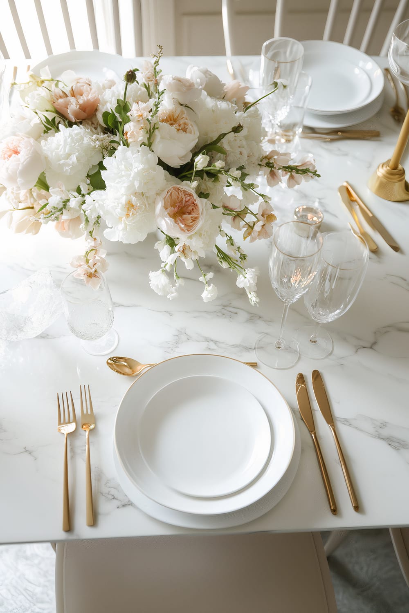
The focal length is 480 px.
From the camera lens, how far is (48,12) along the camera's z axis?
2.52 metres

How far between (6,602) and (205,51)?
2716mm

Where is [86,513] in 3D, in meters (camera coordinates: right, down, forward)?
(-0.17, 0.29, 0.68)

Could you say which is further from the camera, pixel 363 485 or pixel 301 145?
pixel 301 145

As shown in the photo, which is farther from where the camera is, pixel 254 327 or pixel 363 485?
pixel 254 327

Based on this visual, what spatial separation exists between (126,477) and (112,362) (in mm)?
206

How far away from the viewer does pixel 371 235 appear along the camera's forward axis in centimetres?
107

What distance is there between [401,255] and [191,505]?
2.27 ft

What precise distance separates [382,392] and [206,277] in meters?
0.37

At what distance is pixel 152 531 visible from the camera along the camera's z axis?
0.68m

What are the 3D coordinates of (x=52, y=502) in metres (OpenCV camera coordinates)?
(-0.22, 0.28, 0.69)

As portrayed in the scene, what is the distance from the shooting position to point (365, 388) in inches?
33.0

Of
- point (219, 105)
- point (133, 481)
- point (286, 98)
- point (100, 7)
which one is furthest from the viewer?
point (100, 7)

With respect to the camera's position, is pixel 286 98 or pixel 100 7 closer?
pixel 286 98

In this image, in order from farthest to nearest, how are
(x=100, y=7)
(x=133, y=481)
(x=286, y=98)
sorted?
(x=100, y=7) → (x=286, y=98) → (x=133, y=481)

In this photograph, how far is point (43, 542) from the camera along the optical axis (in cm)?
65

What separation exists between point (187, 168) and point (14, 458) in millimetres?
542

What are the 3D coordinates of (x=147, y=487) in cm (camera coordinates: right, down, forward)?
(-8, 26, 69)

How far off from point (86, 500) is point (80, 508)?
14 mm

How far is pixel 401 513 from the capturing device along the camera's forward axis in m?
0.70

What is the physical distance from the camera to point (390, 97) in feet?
4.49

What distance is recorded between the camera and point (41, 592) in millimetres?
1433

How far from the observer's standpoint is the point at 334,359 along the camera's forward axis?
0.88m
